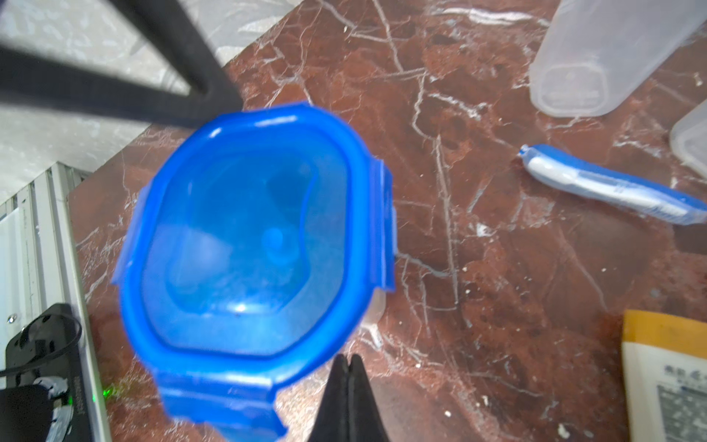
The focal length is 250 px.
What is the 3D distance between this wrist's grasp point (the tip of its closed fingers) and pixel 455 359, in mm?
116

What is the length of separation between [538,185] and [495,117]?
0.229 ft

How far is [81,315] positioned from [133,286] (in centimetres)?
27.6

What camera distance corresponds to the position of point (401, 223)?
0.703 feet

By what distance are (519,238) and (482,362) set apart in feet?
0.293

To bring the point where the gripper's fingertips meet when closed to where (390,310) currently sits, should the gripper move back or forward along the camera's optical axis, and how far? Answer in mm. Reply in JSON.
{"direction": "forward", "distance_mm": 98}

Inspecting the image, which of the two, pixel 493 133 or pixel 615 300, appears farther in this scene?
pixel 493 133

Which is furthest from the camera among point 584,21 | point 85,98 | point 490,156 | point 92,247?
point 92,247

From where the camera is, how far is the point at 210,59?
0.089m

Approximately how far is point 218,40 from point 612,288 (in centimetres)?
52.5

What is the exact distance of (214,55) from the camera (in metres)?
0.090

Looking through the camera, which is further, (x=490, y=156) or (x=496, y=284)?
(x=490, y=156)

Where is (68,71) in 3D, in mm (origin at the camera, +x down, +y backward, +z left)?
(-34, -59, 66)

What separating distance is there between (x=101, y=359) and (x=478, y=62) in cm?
46.1

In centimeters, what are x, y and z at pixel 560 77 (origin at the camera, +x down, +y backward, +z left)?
(-10.6, -19.5, -16.9)

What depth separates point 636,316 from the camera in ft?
0.480

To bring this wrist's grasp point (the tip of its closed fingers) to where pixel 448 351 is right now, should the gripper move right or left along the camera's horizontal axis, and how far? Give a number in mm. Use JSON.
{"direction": "right", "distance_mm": 73}

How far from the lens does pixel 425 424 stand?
16.5cm

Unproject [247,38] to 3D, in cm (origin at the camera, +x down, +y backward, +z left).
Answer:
(-27.7, -39.9, 15.8)

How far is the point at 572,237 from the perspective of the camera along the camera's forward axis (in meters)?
0.181

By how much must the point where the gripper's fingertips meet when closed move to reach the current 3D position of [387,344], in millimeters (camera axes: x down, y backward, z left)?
(35, -91, -31)

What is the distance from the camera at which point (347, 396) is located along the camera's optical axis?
0.235 ft

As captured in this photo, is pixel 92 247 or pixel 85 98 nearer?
pixel 85 98

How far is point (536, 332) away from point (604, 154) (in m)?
0.143

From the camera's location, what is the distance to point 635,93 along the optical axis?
0.673 ft

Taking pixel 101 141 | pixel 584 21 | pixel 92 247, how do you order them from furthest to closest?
pixel 101 141 > pixel 92 247 > pixel 584 21

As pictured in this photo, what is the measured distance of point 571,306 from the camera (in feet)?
0.551
